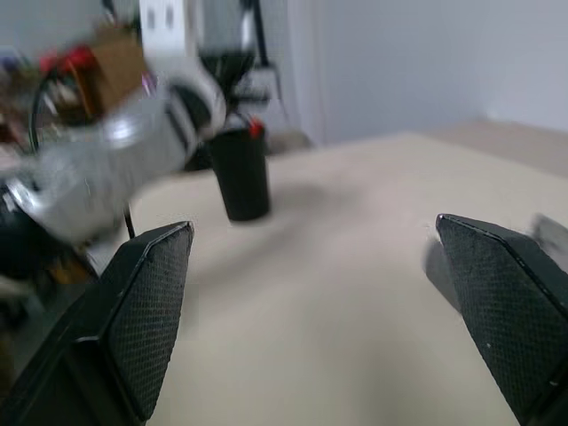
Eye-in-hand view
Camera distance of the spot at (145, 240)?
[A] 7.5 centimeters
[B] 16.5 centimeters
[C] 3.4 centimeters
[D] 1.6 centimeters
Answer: [A] 7.5 centimeters
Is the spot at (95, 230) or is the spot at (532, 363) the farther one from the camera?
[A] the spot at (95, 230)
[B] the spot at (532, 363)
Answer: [A] the spot at (95, 230)
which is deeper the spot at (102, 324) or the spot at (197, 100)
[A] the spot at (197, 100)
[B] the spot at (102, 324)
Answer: [A] the spot at (197, 100)
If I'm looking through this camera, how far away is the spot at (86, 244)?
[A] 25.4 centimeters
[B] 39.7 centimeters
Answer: [A] 25.4 centimeters
